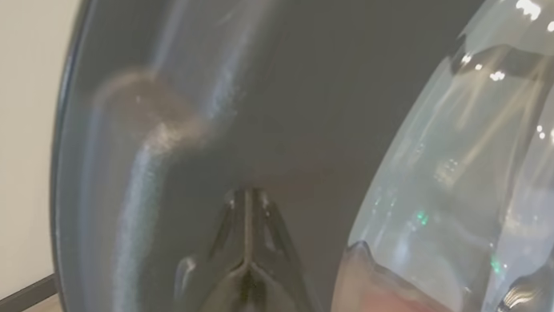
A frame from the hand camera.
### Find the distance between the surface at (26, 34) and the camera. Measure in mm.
It's 596 millimeters away.

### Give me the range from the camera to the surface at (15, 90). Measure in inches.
The depth is 24.8 inches.

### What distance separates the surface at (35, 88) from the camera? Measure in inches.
Depth: 25.6 inches.

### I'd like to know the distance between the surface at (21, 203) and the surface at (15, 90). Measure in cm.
That's roughly 22.3 centimeters.

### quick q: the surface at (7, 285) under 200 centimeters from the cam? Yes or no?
Yes.

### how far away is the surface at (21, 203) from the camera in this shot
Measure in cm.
71.9 centimeters from the camera.

